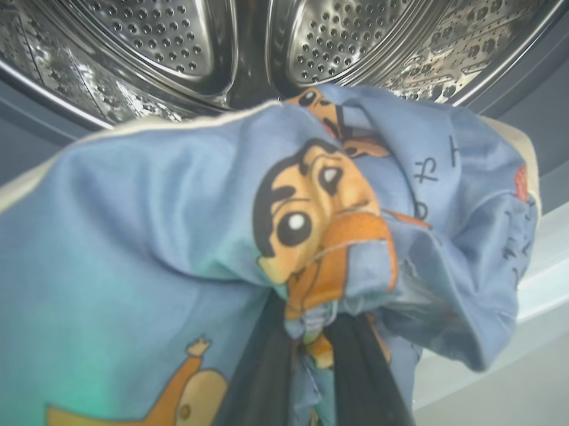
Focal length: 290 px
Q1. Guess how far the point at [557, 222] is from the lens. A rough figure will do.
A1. 12 cm

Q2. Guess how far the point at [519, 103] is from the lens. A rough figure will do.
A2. 13 cm

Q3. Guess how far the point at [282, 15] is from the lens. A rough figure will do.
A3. 34 cm

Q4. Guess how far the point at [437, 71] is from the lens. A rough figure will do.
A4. 33 cm

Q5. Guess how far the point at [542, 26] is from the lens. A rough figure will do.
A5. 13 cm

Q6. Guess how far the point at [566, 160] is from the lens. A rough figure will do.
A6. 10 cm

